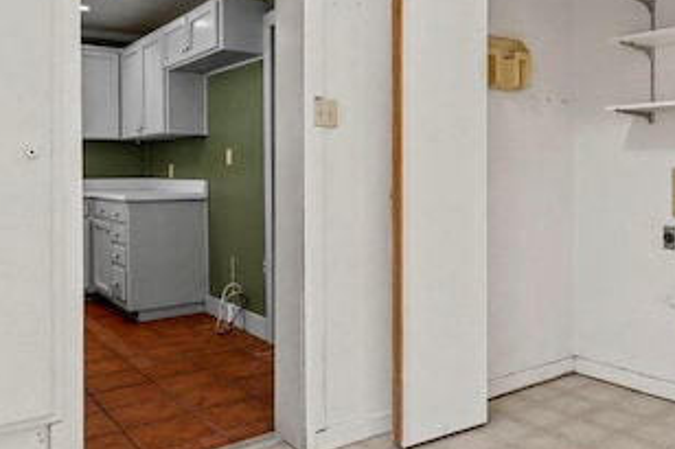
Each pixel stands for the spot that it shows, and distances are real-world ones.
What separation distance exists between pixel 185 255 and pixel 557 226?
301cm

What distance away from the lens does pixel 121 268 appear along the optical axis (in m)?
5.36

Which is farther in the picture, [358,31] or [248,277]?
[248,277]

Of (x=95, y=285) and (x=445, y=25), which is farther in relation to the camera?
(x=95, y=285)

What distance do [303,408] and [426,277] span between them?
0.69 meters

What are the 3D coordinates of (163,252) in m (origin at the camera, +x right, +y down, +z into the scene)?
(-1.27, 0.19, 5.32)

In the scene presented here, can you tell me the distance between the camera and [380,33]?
2747 millimetres

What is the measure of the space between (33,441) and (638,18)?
3.06 metres

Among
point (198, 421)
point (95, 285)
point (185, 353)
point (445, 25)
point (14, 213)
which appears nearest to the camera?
point (14, 213)

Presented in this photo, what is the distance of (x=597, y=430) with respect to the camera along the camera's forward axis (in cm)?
285

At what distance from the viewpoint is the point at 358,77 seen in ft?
8.94

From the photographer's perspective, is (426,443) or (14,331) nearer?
(14,331)

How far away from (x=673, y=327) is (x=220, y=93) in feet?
12.0

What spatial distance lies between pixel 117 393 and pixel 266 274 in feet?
4.11

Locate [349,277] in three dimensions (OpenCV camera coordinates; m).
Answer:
(0.06, 0.20, 2.78)

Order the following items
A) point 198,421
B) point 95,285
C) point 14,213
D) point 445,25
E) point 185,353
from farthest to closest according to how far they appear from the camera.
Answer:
point 95,285, point 185,353, point 198,421, point 445,25, point 14,213

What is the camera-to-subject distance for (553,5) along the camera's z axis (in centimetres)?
337

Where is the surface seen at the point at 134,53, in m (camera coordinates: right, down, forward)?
(-1.71, -1.49, 5.96)

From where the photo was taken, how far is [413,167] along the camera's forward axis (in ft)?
8.76

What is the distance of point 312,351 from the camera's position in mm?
2714

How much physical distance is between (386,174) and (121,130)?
413 cm

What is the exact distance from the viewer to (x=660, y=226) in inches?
123

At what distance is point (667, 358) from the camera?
10.3 ft
